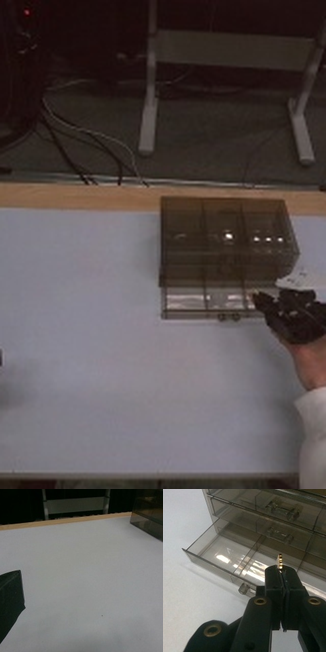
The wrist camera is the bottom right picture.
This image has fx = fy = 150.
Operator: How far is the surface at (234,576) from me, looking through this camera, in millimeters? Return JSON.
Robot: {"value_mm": 179}
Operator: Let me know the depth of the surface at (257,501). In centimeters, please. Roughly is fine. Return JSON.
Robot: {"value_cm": 16}
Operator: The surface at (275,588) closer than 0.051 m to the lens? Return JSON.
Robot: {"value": false}
